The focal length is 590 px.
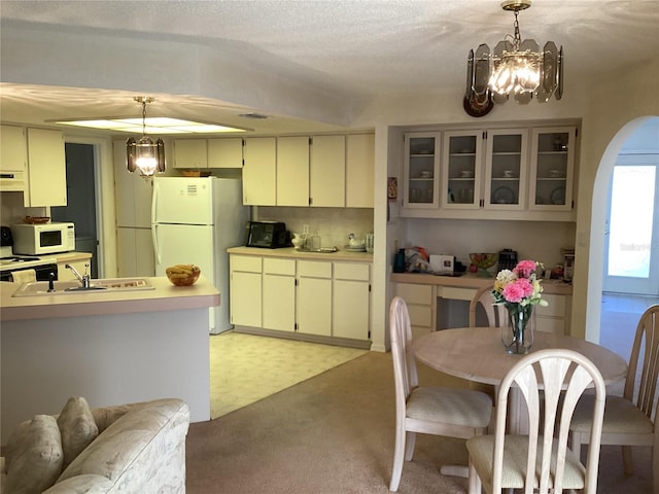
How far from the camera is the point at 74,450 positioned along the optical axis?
2117 mm

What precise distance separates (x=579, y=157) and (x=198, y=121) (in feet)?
10.3

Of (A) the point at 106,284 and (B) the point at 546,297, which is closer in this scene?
(A) the point at 106,284

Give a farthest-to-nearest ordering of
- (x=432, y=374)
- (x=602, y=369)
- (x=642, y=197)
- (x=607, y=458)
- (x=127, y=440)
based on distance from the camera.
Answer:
(x=642, y=197) > (x=432, y=374) > (x=607, y=458) > (x=602, y=369) > (x=127, y=440)

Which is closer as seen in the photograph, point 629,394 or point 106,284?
point 629,394

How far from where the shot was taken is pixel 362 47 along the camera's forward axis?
3398 millimetres

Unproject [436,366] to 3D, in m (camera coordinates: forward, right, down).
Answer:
(2.80, 0.51, 0.57)

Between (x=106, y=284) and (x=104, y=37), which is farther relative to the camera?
(x=106, y=284)

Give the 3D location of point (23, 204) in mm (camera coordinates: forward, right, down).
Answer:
(5641, -2941, -410)

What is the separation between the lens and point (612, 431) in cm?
276

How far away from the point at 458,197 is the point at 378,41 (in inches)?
96.2

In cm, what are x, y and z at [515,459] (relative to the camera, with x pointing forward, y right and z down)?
(243, 77, 88)

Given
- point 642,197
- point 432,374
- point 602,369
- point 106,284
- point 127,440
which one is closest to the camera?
point 127,440

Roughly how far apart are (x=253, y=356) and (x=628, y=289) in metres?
5.87

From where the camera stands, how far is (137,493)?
6.34 feet

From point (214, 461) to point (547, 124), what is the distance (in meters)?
3.78

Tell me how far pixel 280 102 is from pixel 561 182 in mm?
2521

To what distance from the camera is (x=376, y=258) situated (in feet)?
17.9

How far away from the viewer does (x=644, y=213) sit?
8.24m

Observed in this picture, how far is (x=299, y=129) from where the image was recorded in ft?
17.8

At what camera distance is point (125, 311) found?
355cm

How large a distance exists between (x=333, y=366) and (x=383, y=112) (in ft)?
7.52

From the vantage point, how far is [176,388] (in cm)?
384
